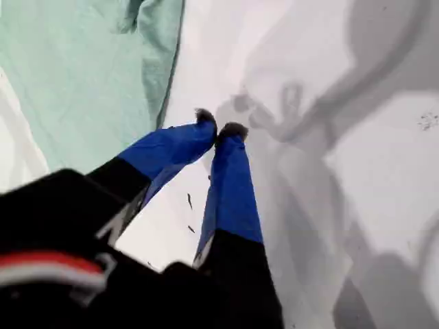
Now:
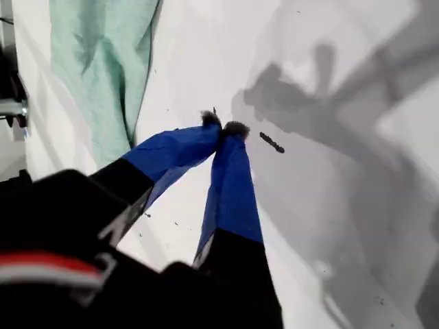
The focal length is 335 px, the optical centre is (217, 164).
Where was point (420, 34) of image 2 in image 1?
[343, 126]
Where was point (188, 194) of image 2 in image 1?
[146, 220]
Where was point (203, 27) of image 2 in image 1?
[180, 82]
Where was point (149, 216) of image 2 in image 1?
hidden
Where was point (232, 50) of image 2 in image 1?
[203, 106]
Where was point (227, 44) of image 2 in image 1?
[200, 101]
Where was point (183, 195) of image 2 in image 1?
[140, 220]
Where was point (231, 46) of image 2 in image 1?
[203, 103]
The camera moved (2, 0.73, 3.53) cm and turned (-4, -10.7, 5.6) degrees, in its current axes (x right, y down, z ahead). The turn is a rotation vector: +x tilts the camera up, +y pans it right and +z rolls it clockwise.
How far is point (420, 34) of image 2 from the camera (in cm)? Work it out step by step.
Same point in image 1: (343, 126)
Lens distortion: small
With the camera's turn undone = (343, 126) rotated by (4, 10.7, -5.6) degrees = (417, 80)
Parallax in y = 80 - 34 = 46 px
Pixels from centre = 80 - 164 = -84 px
Depth = (focal length * move down - pixels from centre * move ahead) / parallax = (335 * 0.73 - (-84) * 3.53) / 46 = (244.55 - (-296.52)) / 46 = 541.07 / 46 = 11.8 cm
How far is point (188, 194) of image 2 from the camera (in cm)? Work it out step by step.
Same point in image 1: (146, 220)
Lens distortion: small
With the camera's turn undone = (146, 220) rotated by (4, 10.7, -5.6) degrees = (214, 199)
Parallax in x = 214 - 188 = 26 px
Pixels from centre = 214 - 217 = -3 px
Depth = (focal length * move right - pixels from centre * move ahead) / parallax = (335 * 2 - (-3) * 3.53) / 26 = (670 - (-10.59)) / 26 = 680.59 / 26 = 26.2 cm
